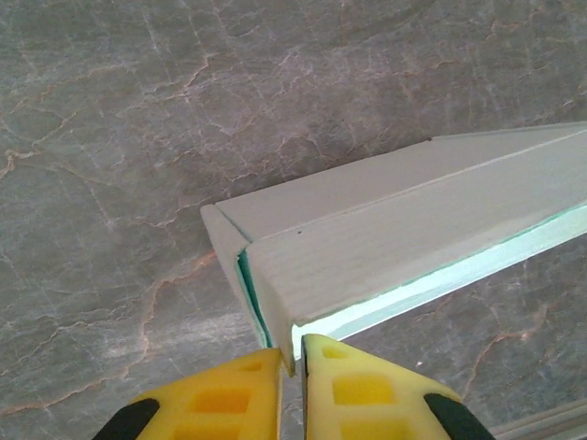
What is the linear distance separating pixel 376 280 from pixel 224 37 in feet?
0.539

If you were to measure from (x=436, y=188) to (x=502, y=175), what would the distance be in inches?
0.85

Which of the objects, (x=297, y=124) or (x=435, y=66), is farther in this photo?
(x=435, y=66)

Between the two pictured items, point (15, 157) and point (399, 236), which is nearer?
point (399, 236)

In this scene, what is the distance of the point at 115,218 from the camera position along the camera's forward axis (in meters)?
0.190

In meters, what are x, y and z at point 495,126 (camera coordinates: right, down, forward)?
(0.139, -0.064, 0.253)

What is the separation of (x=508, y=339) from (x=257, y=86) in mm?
266

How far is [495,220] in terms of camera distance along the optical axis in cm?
9.5

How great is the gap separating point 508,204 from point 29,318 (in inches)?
8.64

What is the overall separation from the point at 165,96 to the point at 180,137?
0.022 meters

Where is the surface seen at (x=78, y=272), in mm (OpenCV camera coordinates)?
(-112, 27, 189)

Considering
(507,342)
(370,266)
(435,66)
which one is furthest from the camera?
(507,342)

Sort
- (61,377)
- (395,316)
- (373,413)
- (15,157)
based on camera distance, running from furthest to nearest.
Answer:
(395,316)
(61,377)
(15,157)
(373,413)

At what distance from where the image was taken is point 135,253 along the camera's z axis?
0.196 m

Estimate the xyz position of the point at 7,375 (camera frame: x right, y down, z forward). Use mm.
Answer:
(-148, 80, 186)

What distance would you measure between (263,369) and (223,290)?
0.481 feet

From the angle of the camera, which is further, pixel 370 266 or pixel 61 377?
pixel 61 377

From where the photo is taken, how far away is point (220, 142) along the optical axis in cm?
20.0

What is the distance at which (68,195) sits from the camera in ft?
0.596

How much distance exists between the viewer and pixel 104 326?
0.646 ft

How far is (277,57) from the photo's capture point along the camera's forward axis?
20.2cm

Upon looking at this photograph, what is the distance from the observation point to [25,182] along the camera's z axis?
0.175 m

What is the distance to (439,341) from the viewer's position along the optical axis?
10.56 inches
